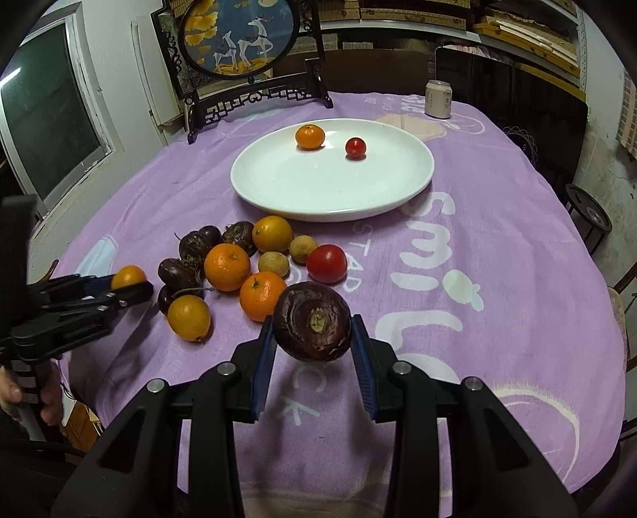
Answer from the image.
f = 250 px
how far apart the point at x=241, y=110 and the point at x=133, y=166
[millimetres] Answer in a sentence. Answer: My estimate is 1013 mm.
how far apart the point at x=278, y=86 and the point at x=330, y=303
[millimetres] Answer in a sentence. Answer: My estimate is 651 mm.
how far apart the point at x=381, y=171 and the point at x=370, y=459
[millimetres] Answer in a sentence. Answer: My estimate is 300 mm.
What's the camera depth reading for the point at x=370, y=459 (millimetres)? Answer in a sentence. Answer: It's about 106 mm away.
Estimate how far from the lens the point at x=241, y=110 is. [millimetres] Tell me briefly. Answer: About 570 mm.
